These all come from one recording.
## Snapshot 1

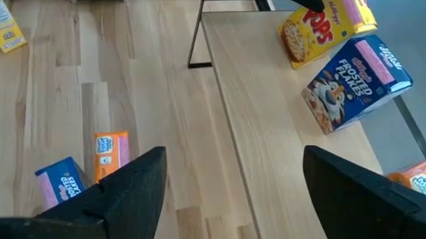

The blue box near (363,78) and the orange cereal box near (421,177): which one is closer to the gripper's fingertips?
orange cereal box
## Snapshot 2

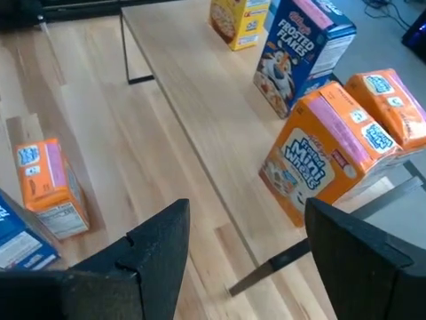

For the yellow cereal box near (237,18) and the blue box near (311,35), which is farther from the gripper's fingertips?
yellow cereal box
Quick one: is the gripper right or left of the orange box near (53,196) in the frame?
right
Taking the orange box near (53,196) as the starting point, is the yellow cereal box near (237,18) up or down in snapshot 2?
up
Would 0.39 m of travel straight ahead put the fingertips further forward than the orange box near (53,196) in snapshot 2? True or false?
true
